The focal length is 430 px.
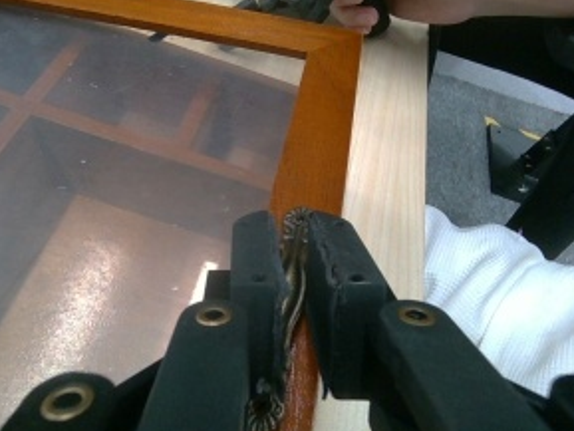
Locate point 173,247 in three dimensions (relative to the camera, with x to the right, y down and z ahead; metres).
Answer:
(-0.042, 0.012, 0.157)

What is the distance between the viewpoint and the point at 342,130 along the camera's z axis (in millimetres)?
177

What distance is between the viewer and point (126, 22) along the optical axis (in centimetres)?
21.1

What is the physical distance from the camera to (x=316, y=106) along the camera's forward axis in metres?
0.187

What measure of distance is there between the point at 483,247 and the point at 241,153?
7.82 inches

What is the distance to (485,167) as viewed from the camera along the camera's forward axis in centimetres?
133.8

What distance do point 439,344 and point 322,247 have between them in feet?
0.106

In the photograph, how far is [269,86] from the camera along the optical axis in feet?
0.671

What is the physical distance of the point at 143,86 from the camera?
19.5 centimetres

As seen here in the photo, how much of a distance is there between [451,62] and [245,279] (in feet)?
5.440

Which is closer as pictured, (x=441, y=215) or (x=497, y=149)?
(x=441, y=215)

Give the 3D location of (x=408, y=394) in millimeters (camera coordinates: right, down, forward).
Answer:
(17, 26, 63)

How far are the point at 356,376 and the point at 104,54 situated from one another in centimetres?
19.0

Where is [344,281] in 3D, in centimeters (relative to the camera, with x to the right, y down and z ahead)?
(1.0, 1.2, 7.9)

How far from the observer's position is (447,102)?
1471mm

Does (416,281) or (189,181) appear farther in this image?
(416,281)

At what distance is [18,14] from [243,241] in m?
0.199

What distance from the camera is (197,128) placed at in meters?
0.187

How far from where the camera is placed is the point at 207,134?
0.609 feet

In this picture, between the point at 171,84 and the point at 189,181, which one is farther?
the point at 171,84

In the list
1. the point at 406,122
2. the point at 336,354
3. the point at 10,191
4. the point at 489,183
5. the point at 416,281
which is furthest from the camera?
the point at 489,183

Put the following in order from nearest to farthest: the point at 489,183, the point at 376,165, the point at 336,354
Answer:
the point at 336,354 → the point at 376,165 → the point at 489,183

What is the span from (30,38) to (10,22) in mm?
16
